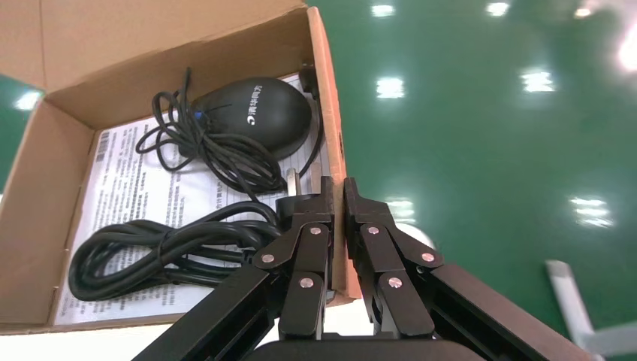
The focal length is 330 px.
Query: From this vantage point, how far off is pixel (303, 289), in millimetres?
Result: 85 millimetres
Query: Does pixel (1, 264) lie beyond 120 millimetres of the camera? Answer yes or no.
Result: yes
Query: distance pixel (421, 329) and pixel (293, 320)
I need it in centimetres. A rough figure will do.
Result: 3 centimetres
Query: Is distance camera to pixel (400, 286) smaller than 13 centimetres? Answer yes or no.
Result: yes
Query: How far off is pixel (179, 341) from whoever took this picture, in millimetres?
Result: 71 millimetres
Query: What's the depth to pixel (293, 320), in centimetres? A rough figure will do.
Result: 8 centimetres
